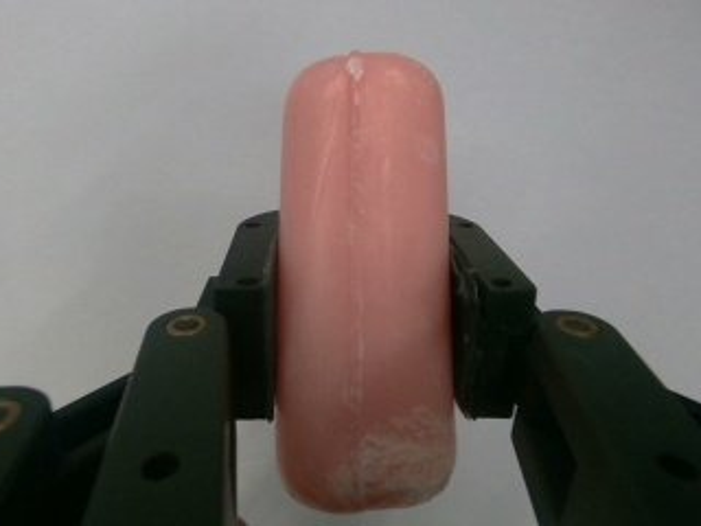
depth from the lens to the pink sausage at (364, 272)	0.069 meters
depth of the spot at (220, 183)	0.175 meters
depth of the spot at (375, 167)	0.069 meters
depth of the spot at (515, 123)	0.188 meters
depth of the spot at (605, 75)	0.196 meters
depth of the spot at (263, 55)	0.189 meters
